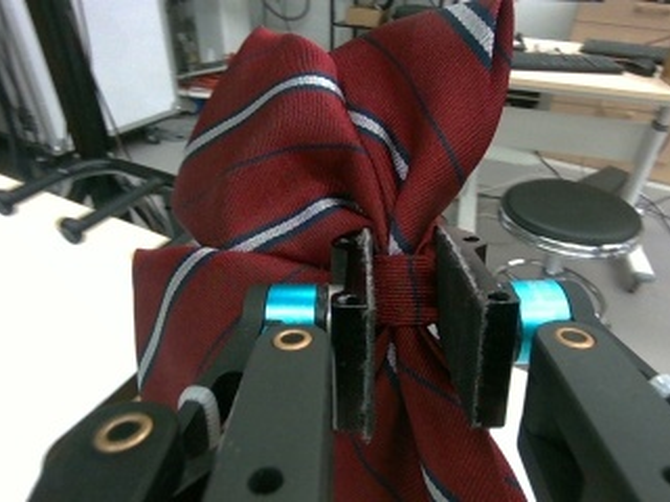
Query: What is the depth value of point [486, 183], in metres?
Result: 2.064 m.
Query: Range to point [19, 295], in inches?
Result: 17.2 in.
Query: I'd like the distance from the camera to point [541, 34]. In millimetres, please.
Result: 1989 mm.
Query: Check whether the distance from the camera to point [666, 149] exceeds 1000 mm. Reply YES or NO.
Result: YES.
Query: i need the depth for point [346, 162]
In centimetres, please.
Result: 9.0 cm.
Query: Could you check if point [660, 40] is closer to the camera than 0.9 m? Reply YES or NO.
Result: NO.
